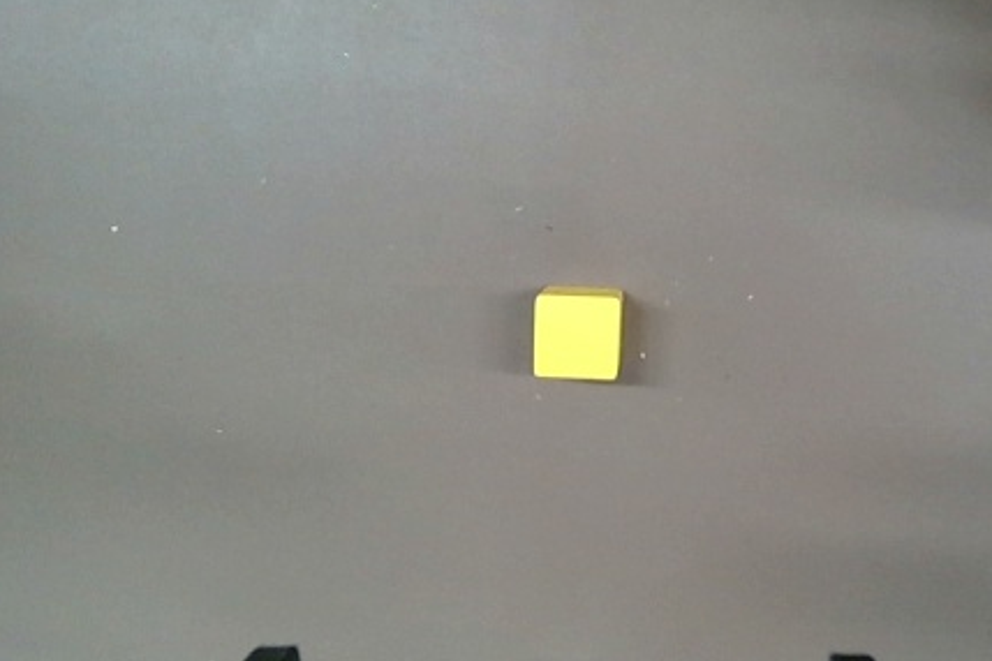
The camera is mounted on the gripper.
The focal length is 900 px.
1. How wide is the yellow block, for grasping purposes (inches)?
Looks like 2 inches.
